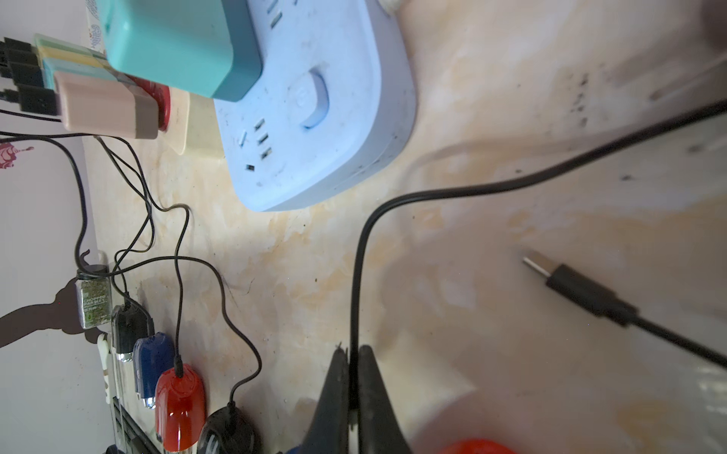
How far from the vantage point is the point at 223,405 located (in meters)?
0.233

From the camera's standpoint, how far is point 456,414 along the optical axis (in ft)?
0.333

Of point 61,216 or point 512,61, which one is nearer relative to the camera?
point 512,61

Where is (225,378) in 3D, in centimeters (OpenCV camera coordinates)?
(-11.5, 13.3, 22.7)

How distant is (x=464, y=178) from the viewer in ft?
0.305

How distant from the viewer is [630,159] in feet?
0.221

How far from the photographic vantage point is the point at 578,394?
78 millimetres

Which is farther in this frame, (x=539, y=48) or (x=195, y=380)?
(x=195, y=380)

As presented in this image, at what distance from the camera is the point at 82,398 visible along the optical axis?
56.4 centimetres

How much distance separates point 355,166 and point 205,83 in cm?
7.0

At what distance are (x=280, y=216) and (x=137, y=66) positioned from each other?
91 mm

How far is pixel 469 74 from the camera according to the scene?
8.9 cm

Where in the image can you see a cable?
[394, 202]

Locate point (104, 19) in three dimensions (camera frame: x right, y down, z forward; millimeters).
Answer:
(-85, -63, 86)

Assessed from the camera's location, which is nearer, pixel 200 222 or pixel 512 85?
pixel 512 85

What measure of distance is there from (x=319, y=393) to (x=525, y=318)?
122 mm

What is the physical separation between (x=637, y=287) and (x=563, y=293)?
0.68 inches

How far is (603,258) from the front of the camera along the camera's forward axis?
7.2 centimetres
